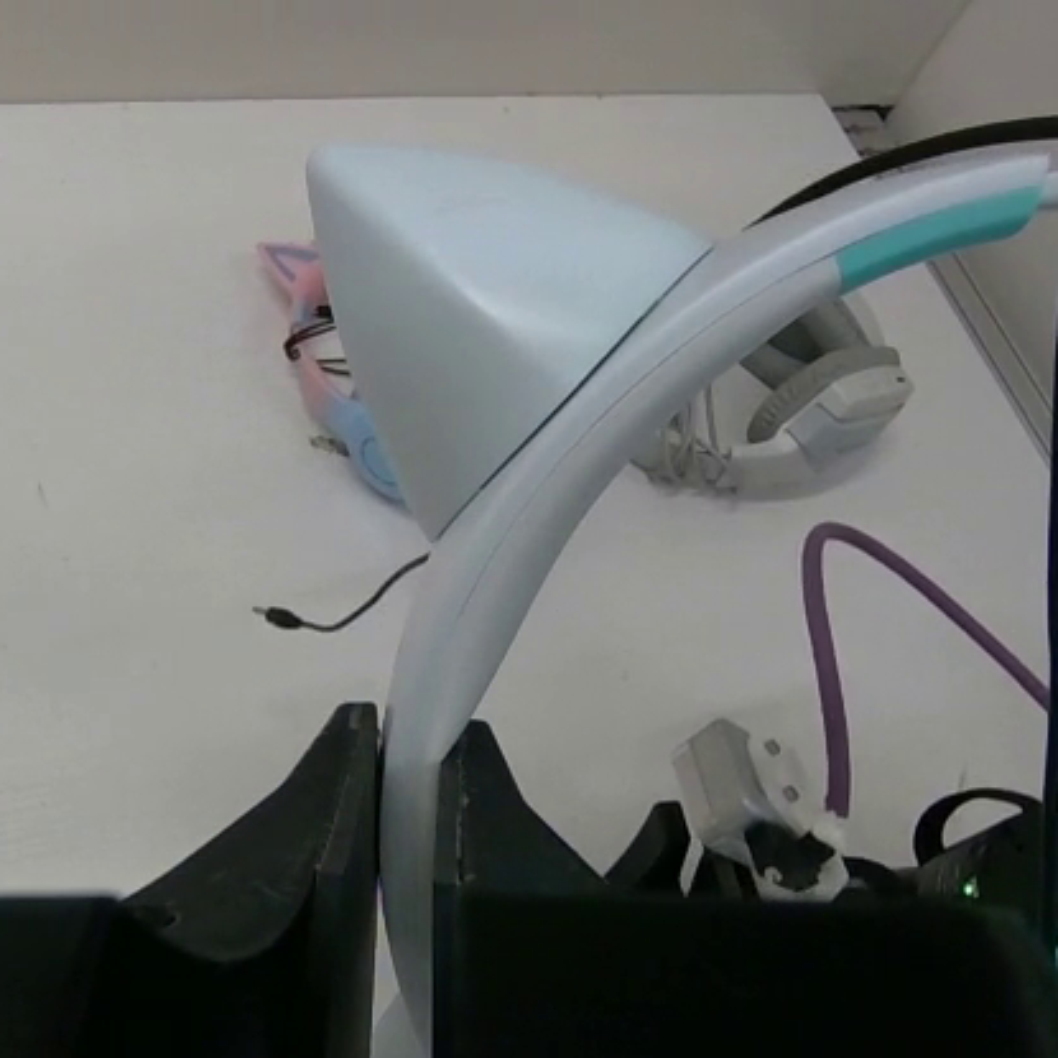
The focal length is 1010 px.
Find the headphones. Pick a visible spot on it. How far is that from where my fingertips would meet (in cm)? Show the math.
Where the fingertips would meet: at (415, 733), depth ~ 14.9 cm
Headphones: at (832, 383), depth ~ 62.4 cm
Forward = object depth - fingertip depth = 62.4 - 14.9 = 47.5 cm
Right of the fingertips ~ 24.1 cm
Down from the fingertips ~ -16.5 cm
Straight-line distance = sqrt(forward**2 + right**2 + down**2) = sqrt(47.5**2 + 24.1**2 + (-16.5)**2) = 55.8 cm
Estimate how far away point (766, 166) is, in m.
0.847
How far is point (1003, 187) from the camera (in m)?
0.106
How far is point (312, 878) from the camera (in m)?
0.085
